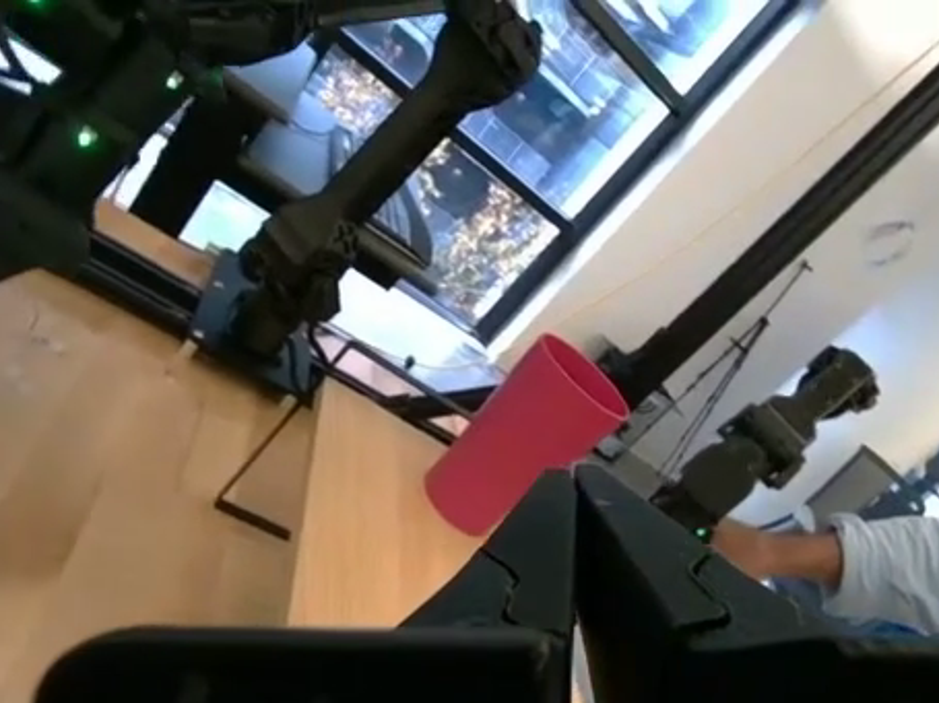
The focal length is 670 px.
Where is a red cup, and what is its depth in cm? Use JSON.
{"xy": [554, 409], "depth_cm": 40.5}
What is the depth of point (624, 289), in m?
3.203
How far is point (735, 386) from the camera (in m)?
3.399
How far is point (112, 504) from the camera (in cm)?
45.6
